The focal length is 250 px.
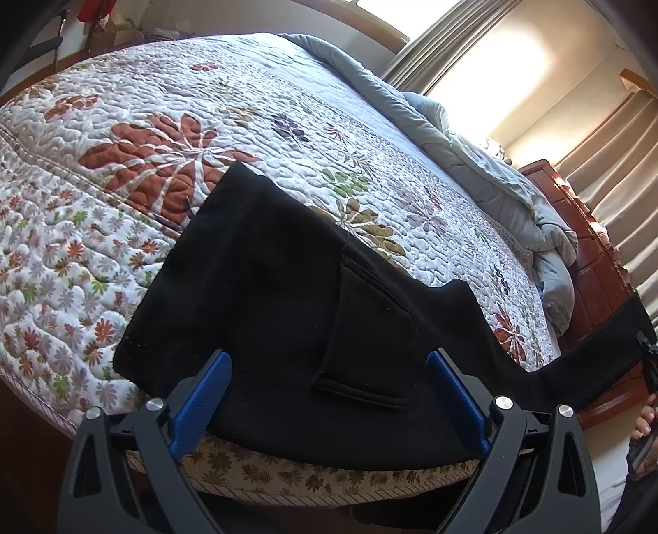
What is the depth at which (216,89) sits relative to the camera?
290 mm

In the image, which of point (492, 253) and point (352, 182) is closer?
point (352, 182)

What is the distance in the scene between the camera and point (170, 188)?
167 millimetres

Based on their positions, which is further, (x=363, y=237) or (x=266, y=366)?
(x=363, y=237)

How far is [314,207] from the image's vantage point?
262 mm

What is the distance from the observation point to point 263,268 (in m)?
0.142

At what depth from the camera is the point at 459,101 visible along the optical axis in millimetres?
1483

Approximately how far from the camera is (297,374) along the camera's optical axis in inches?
5.17

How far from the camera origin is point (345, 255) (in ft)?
0.613

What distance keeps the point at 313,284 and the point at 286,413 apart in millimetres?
82

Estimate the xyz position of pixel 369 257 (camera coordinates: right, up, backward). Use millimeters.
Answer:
(35, 19, -217)

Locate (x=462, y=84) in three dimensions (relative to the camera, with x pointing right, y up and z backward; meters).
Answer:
(1.072, 1.568, -1.355)

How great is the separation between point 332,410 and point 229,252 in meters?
0.107

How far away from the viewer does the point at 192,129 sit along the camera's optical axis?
0.701 ft

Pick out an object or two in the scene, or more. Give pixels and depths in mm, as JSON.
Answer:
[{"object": "floral quilt", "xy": [123, 246], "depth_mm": 127}]

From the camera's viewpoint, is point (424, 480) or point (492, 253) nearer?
point (424, 480)

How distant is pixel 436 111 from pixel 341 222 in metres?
1.201

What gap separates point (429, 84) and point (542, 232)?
136.7 cm
